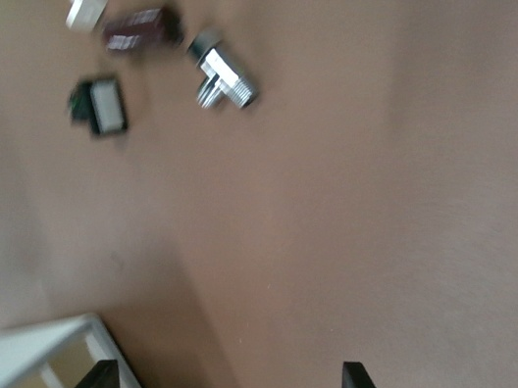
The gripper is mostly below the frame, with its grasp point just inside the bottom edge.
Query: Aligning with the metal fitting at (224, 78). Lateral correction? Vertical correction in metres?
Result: left 0.012 and up 0.168
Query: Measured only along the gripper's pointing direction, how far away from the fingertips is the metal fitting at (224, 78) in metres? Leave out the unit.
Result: 0.125
